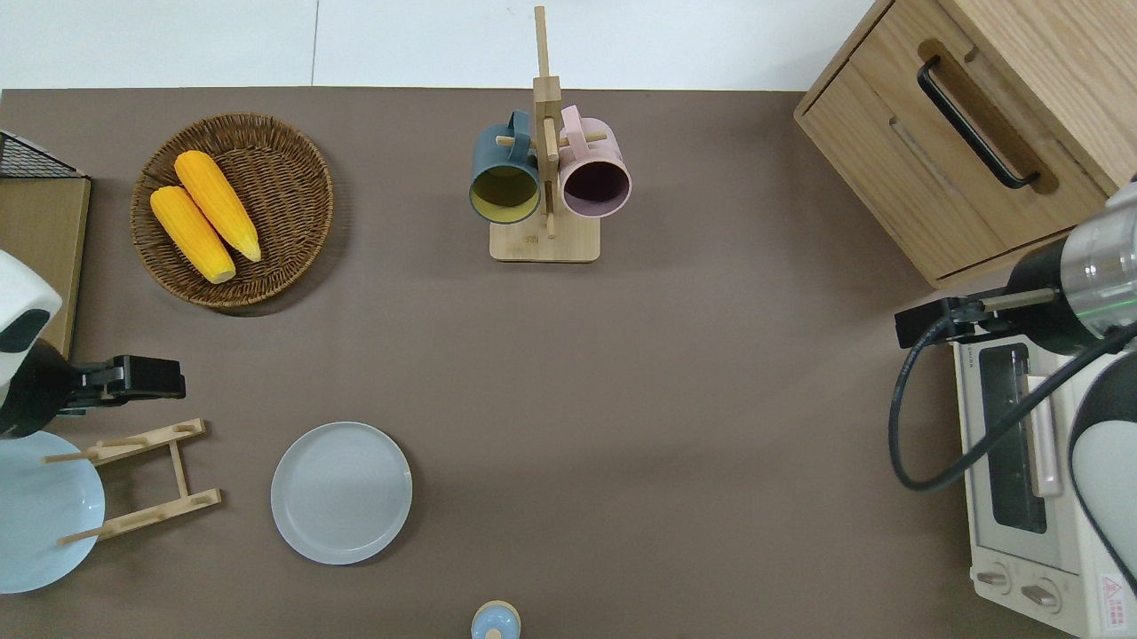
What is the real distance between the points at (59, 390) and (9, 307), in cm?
8.8
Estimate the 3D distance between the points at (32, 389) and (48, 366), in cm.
2.1
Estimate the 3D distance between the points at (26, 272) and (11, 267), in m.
0.007
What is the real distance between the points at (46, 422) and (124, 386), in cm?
5.0
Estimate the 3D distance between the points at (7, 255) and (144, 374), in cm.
12.6
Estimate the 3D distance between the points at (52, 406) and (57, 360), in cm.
3.2
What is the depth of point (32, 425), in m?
0.423
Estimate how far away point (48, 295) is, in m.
0.380
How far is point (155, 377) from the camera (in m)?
0.482
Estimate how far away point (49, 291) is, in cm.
38.0
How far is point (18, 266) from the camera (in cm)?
38.1
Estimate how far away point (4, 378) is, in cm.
37.7
